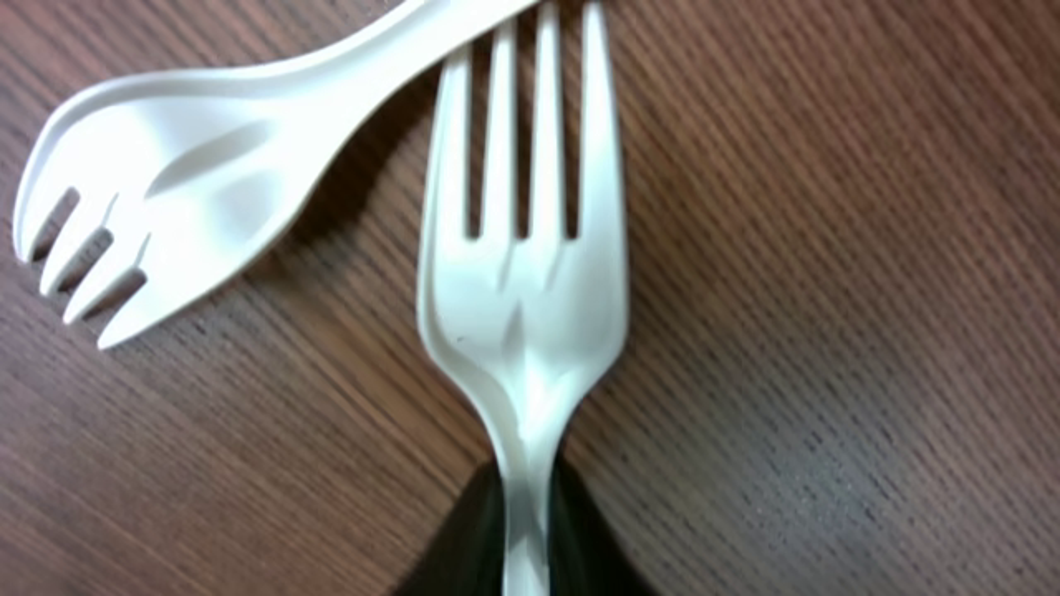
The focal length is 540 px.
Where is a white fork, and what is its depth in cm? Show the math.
Pixel: (520, 298)
Edges: (418, 298), (626, 298)
Apparent span = 626 - 418 = 208 px
True span: about 3.3 cm
Depth = focal length * true span / apparent span = 540 * 3.3 / 208 = 8.6 cm
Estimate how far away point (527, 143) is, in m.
0.08
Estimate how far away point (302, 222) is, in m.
0.09
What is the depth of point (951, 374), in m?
0.09
